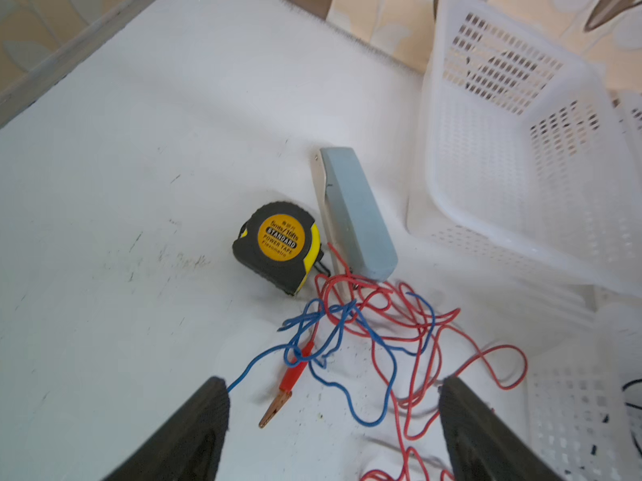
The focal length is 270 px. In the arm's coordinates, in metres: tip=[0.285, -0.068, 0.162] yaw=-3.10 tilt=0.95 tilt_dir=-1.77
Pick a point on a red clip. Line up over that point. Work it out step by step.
Red clip: pixel (297, 371)
Spot straight below the gripper: (276, 386)
Gap right in the picture: about 0.014 m
Gap up in the picture: about 0.010 m
Picture right, in the arm's axes = (cos(yaw), sin(yaw)) = (cos(-3.10), sin(-3.10)) = (-0.999, -0.042)
Picture up, in the arm's axes = (-sin(yaw), cos(yaw)) = (0.042, -0.999)
Move = gap right * picture right + gap up * picture up = 0.014 * (-0.999, -0.042) + 0.010 * (0.042, -0.999) = (-0.014, -0.011) m
Goal = tip + move = (0.285, -0.068) + (-0.014, -0.011) = (0.271, -0.079) m
Distance to move = sqrt((-0.014)^2 + (-0.011)^2) = 0.018 m
Lined up already (within 0.02 m)? 0.018 < 0.02, so yes
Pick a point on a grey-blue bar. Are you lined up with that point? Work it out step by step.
Grey-blue bar: pixel (355, 209)
Spot straight below the gripper: (276, 386)
Gap right in the picture: about 0.051 m
Gap up in the picture: about 0.133 m
Picture right, in the arm's axes = (cos(yaw), sin(yaw)) = (cos(-3.10), sin(-3.10)) = (-0.999, -0.042)
Picture up, in the arm's axes = (-sin(yaw), cos(yaw)) = (0.042, -0.999)
Move = gap right * picture right + gap up * picture up = 0.051 * (-0.999, -0.042) + 0.133 * (0.042, -0.999) = (-0.045, -0.135) m
Goal = tip + move = (0.285, -0.068) + (-0.045, -0.135) = (0.240, -0.203) m
Distance to move = sqrt((-0.045)^2 + (-0.135)^2) = 0.142 m
Lined up (within 0.02 m)? 0.142 >= 0.02, so no
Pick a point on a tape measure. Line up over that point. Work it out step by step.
Tape measure: pixel (281, 239)
Spot straight below the gripper: (276, 386)
Gap right in the picture: about -0.010 m
Gap up in the picture: about 0.109 m
Picture right, in the arm's axes = (cos(yaw), sin(yaw)) = (cos(-3.10), sin(-3.10)) = (-0.999, -0.042)
Picture up, in the arm's axes = (-sin(yaw), cos(yaw)) = (0.042, -0.999)
Move = gap right * picture right + gap up * picture up = -0.010 * (-0.999, -0.042) + 0.109 * (0.042, -0.999) = (0.015, -0.108) m
Goal = tip + move = (0.285, -0.068) + (0.015, -0.108) = (0.300, -0.176) m
Distance to move = sqrt(0.015^2 + (-0.108)^2) = 0.109 m
Lined up already (within 0.02 m)? 0.109 >= 0.02, so no
